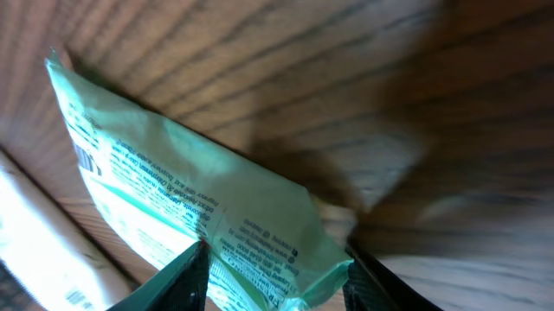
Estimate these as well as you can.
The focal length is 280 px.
Question: Robot, how far up or down in your own frame do you need to shift to line up with the green packet, in cm?
Answer: up by 1.7 centimetres

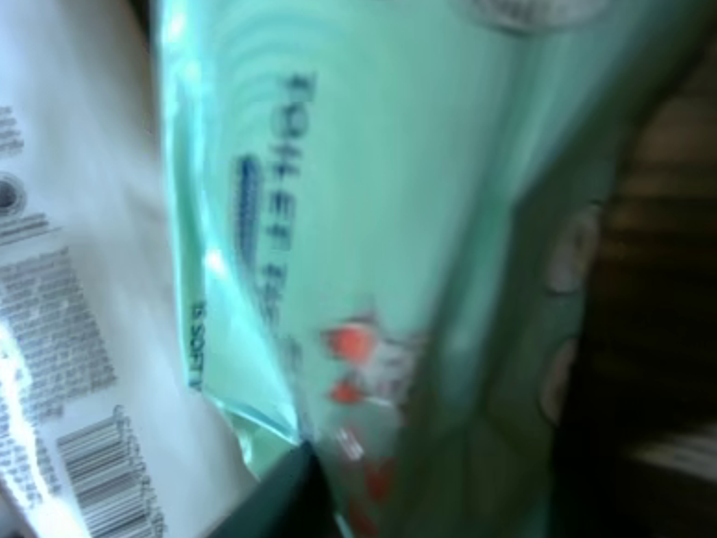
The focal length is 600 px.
Question: Robot, how far up or down in your own frame do you need to shift to line up with the green packet, in cm?
Answer: up by 6.3 centimetres

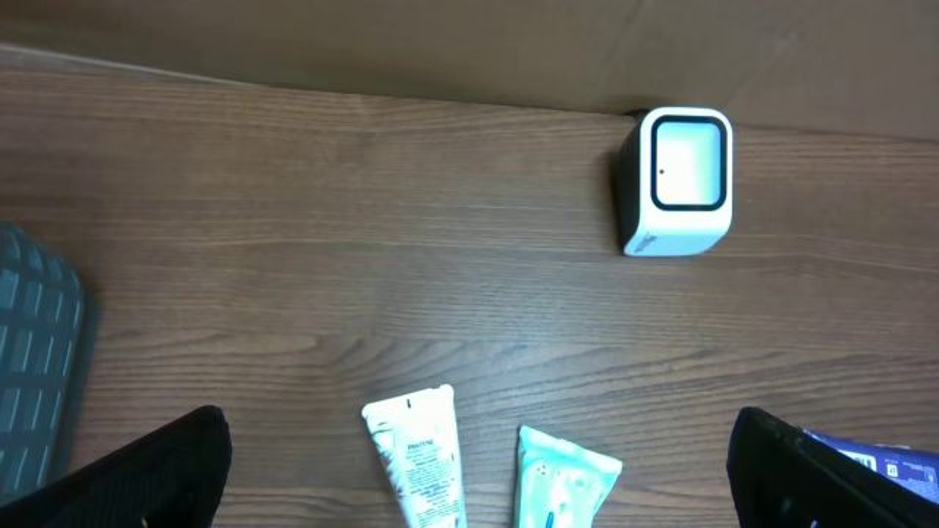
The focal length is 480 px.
Question: Robot, how far up or down in your own frame do you need to shift to line up with the teal packet, in cm?
Answer: down by 25.3 centimetres

